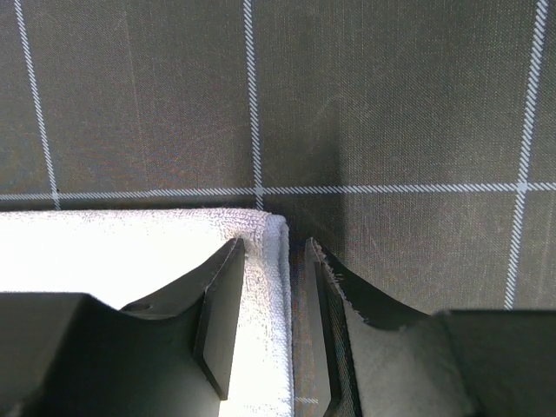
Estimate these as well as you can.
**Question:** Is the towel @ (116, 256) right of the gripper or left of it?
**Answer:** left

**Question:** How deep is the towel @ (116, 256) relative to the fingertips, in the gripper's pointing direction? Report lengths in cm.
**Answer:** 0.6 cm

